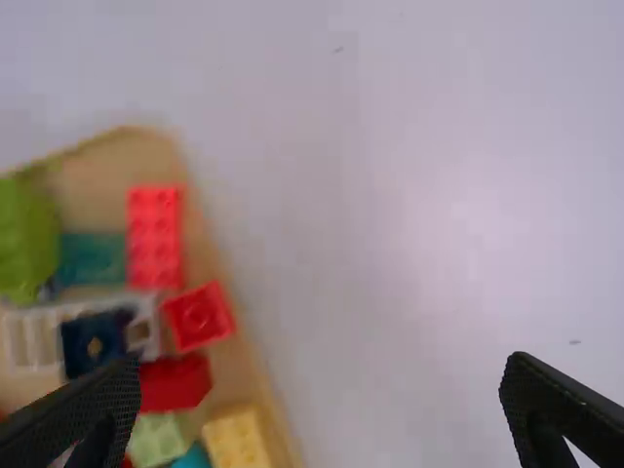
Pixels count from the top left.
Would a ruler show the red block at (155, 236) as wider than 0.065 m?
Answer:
Nope.
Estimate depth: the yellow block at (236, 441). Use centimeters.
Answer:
That's 22.1 cm.
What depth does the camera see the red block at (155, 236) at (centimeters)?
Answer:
About 22.9 cm from the camera.
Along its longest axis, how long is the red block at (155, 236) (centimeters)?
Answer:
I'd put the red block at (155, 236) at 6.2 cm.
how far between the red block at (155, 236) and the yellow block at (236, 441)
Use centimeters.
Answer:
That's roughly 13.0 cm.
